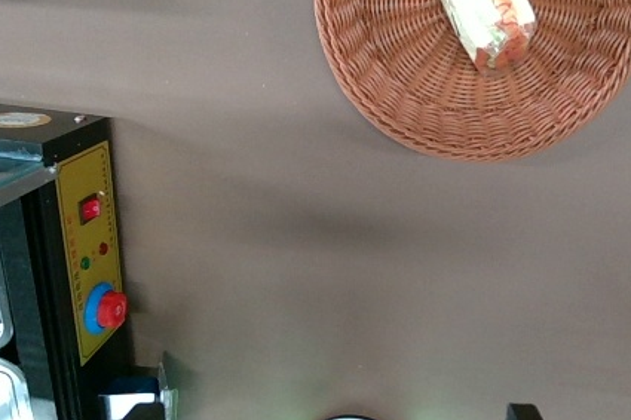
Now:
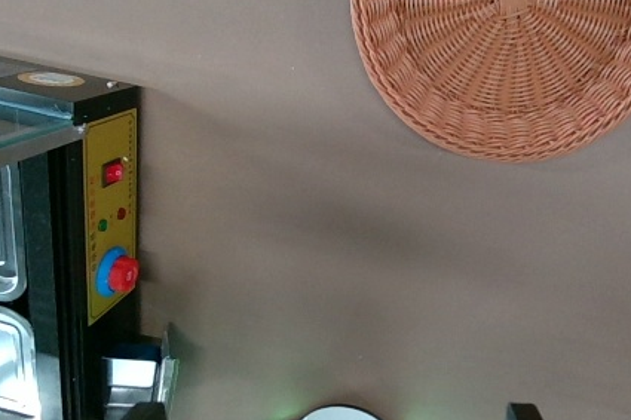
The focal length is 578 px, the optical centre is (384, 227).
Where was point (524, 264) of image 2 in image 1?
[515, 260]
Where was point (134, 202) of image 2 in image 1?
[115, 235]
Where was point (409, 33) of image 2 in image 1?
[377, 40]
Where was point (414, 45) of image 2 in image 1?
[384, 51]
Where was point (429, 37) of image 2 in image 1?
[399, 43]
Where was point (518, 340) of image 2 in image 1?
[516, 335]
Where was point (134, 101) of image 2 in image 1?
[104, 134]
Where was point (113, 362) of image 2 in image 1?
[111, 399]
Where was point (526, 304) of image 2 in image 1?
[520, 299]
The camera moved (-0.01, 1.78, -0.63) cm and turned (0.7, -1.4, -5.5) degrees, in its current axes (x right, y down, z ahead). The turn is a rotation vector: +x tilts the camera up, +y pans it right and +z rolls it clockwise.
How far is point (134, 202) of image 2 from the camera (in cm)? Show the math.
Match in image 1: (115, 235)
Lens distortion: small
With the camera's turn undone = (115, 235) rotated by (-0.7, 1.4, 5.5) degrees = (132, 217)
Disparity in y = 217 - 202 = 15 px
Pixels from centre = 217 - 227 = -10 px
Depth = (focal length * move down - pixels from centre * move ahead) / disparity = (578 * 1.78 - (-10) * (-0.63)) / 15 = (1028.84 - 6.3) / 15 = 1022.54 / 15 = 68.2 cm
